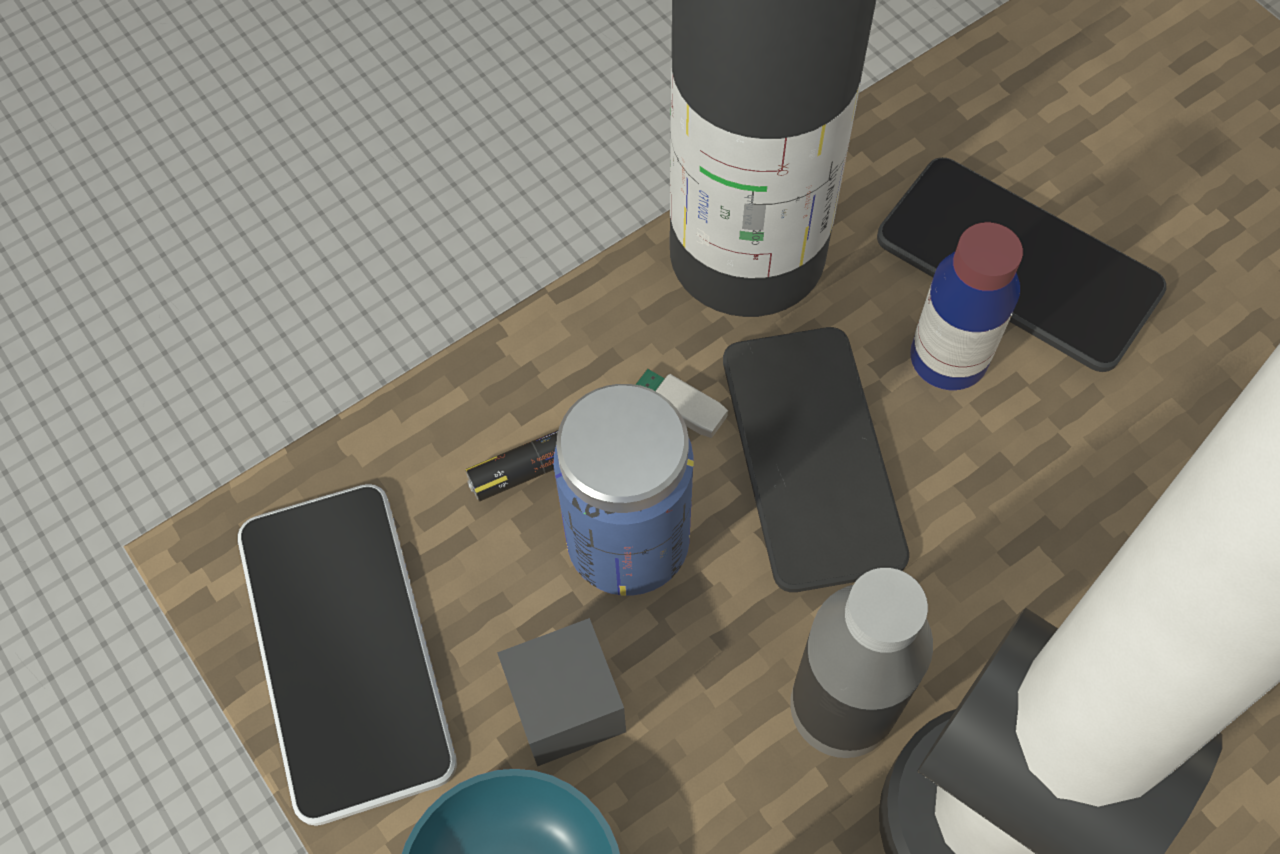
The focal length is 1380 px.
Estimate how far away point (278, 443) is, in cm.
175.7
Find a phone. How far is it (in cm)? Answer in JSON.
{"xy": [1055, 269], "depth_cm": 75.9}
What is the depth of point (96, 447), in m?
1.758
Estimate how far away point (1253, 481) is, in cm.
32.6
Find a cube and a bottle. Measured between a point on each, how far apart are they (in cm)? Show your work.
Cube: at (563, 691), depth: about 62.1 cm
Bottle: at (968, 308), depth: about 66.8 cm
Difference in the image plane: about 26.1 cm
Depth difference = 66.8 - 62.1 = 4.7 cm
Distance = sqrt(difference in the image plane^2 + depth difference^2) = sqrt(26.1^2 + 4.7^2) = 26.5 cm
